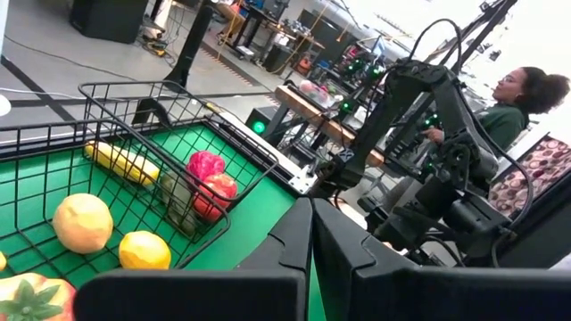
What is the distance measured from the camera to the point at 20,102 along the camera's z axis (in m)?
1.700

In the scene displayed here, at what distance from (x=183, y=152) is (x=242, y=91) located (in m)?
3.688

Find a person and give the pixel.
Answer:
(517, 98)

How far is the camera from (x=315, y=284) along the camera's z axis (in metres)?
0.528

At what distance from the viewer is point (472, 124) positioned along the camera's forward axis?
476 millimetres

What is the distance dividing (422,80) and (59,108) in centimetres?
216.4

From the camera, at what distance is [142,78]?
2834mm

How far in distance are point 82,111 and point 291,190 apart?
74.19 inches

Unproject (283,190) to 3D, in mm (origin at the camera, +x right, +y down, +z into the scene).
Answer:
(-10, 70, 741)

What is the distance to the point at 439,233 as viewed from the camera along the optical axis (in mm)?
451

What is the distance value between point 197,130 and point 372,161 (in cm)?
115.0

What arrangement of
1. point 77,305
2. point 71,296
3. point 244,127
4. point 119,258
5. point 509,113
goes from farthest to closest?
point 509,113 > point 244,127 > point 119,258 > point 71,296 > point 77,305

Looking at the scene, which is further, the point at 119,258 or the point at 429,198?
the point at 429,198

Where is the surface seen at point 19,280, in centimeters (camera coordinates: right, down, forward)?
(-22.3, 9.8, 23.9)

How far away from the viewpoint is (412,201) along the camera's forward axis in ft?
1.602

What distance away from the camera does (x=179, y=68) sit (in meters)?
2.973

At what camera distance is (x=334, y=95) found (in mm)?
2246
